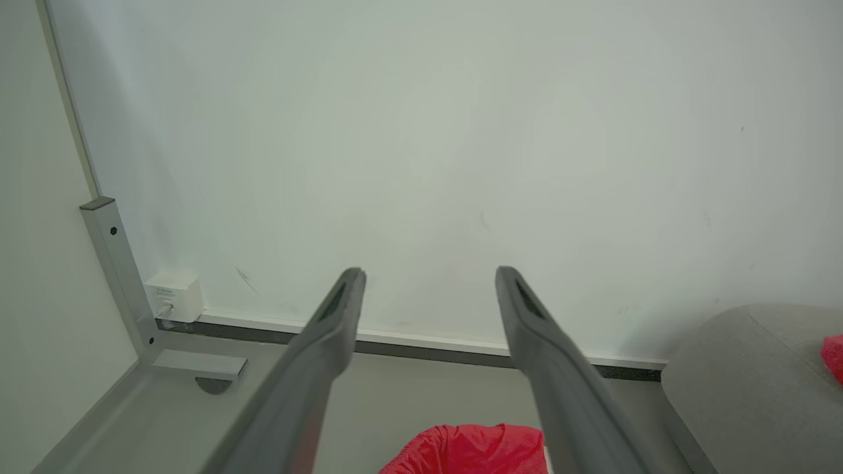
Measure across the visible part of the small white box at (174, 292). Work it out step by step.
True span: about 9.9 cm
Endpoints: (174, 274), (174, 320)
Apparent span = 320 - 274 = 46 px
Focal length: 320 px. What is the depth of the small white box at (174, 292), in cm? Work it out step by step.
Depth = focal length * true span / apparent span = 320 * 9.9 / 46 = 68.9 cm
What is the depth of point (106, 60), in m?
0.49
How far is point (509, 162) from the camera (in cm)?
55.5
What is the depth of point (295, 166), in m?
0.56
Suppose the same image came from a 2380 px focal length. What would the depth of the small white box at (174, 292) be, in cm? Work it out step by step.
Depth = focal length * true span / apparent span = 2380 * 9.9 / 46 = 512.2 cm
